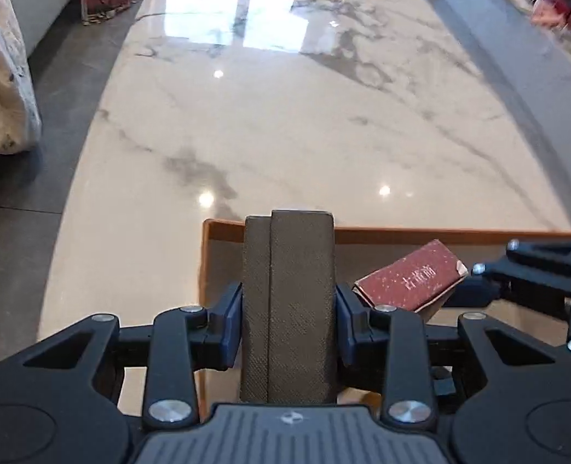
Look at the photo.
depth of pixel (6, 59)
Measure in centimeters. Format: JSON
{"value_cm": 53.7}
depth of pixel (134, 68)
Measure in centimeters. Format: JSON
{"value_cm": 44.6}
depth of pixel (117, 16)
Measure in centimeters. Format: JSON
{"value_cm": 118.2}
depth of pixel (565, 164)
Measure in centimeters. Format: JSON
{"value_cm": 120.7}
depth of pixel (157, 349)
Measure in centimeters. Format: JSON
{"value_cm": 8.1}
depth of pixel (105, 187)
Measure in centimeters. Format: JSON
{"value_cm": 34.4}
